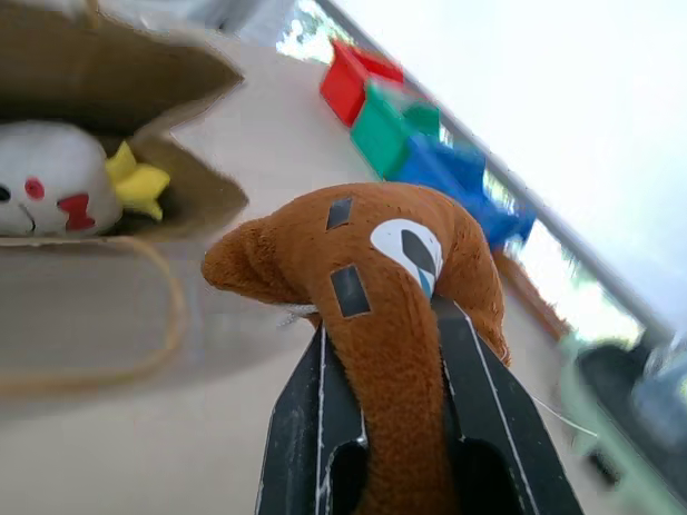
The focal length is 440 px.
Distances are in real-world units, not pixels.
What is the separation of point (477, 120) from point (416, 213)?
847 mm

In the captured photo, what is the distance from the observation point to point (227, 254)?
0.383 feet

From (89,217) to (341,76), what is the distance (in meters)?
0.514

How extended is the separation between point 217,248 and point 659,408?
477 millimetres

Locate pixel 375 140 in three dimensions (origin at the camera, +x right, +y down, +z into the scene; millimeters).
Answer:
(45, -162, 610)

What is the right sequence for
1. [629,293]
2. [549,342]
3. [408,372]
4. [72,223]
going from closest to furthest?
1. [408,372]
2. [72,223]
3. [549,342]
4. [629,293]

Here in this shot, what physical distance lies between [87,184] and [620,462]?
1.522 feet

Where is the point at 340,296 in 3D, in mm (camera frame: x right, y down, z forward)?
(-1, 6, 70)

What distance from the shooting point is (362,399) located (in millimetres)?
61

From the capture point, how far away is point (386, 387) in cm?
6.1

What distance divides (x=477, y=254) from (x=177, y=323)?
204mm

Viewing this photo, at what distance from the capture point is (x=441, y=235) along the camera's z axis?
3.98 inches

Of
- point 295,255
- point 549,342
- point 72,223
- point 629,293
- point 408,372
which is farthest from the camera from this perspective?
point 629,293

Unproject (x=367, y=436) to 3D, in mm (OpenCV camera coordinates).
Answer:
(3, 24, 58)

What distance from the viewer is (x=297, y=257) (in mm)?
91

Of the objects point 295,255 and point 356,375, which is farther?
point 295,255

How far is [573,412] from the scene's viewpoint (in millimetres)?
413

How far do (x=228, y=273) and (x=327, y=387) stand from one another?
62mm

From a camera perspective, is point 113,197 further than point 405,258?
Yes

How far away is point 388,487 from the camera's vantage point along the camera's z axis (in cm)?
5.7

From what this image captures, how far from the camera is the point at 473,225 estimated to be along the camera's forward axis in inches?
4.97

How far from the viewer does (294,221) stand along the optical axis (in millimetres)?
99
